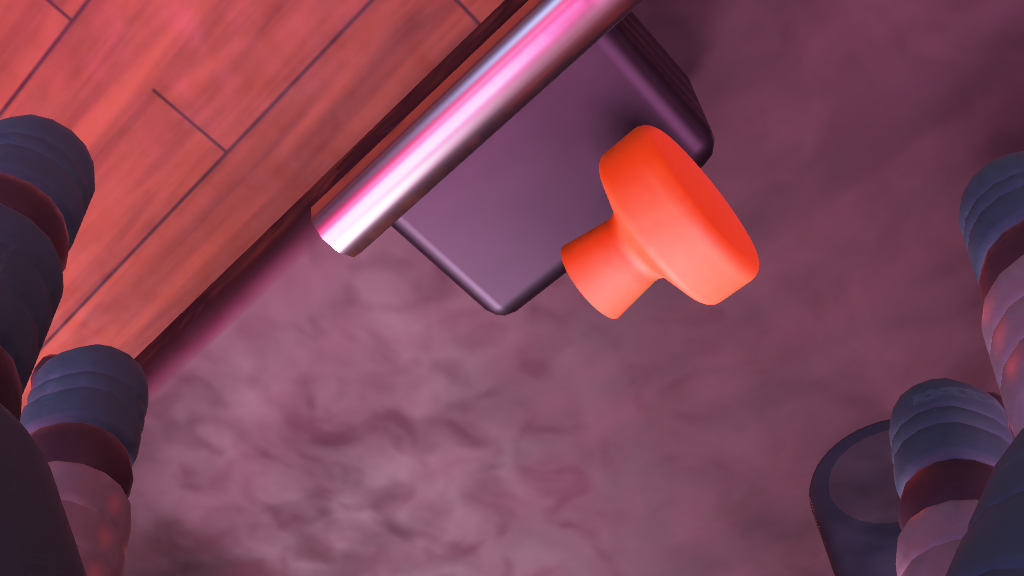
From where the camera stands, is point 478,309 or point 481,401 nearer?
point 478,309

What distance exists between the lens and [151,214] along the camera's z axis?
1.236m

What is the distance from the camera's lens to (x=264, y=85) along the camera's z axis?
113.2 cm

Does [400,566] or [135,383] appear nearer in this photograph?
[135,383]

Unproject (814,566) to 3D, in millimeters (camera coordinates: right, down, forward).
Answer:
(144, 132, 417)

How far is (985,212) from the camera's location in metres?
0.107

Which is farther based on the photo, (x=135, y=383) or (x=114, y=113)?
(x=114, y=113)

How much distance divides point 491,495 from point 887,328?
7.24 inches

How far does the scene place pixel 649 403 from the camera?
36.9 centimetres

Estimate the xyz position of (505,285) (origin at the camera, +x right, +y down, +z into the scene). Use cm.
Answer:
(-0.2, -0.1, 27.1)

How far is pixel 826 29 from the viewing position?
286 millimetres

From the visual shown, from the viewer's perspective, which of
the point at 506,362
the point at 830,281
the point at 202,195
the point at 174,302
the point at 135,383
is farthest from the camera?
the point at 174,302

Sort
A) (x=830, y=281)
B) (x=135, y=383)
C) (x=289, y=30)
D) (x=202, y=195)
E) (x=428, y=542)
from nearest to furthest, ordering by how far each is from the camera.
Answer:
1. (x=135, y=383)
2. (x=830, y=281)
3. (x=428, y=542)
4. (x=289, y=30)
5. (x=202, y=195)

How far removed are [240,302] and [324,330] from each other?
35mm

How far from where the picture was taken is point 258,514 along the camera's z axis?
0.411 metres

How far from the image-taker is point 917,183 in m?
0.313

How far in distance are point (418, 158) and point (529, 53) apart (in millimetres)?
42

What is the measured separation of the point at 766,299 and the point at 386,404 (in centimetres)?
16.2

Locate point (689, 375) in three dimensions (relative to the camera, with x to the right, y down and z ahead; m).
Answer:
(0.073, 0.036, 0.361)

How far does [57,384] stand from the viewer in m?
0.126

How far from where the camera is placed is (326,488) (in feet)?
1.315

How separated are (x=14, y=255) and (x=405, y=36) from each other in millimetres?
1055

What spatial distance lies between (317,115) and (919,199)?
94.7 cm
